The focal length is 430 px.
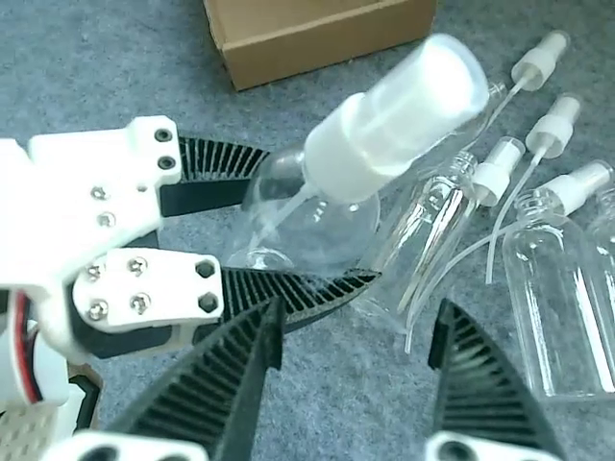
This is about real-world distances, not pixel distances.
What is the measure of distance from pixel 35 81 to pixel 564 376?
1.322 ft

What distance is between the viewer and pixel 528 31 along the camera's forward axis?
311 millimetres

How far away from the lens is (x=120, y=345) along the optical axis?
11.5 centimetres

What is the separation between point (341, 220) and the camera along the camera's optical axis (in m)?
0.126

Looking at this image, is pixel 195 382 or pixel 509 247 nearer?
pixel 195 382

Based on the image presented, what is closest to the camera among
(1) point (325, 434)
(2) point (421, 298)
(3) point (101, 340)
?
(3) point (101, 340)

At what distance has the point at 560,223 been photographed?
0.251 m

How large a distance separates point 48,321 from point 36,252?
1.7 cm

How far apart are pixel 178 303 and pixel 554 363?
0.205 m

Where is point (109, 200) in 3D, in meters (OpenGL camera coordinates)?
(-0.057, 0.008, -0.119)

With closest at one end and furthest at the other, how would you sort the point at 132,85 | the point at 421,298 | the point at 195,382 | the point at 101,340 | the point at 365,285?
1. the point at 195,382
2. the point at 101,340
3. the point at 365,285
4. the point at 421,298
5. the point at 132,85

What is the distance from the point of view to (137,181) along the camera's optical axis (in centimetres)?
12.6

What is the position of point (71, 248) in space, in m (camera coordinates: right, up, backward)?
(-0.061, -0.004, -0.107)

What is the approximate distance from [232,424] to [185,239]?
0.200m

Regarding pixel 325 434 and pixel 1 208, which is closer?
pixel 1 208

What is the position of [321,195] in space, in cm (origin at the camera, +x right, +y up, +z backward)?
(0.1, 1.0, -11.9)

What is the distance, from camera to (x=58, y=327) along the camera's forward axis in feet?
0.340

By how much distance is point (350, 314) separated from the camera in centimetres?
24.7

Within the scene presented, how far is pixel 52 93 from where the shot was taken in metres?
0.321

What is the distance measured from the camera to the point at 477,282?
0.248 meters
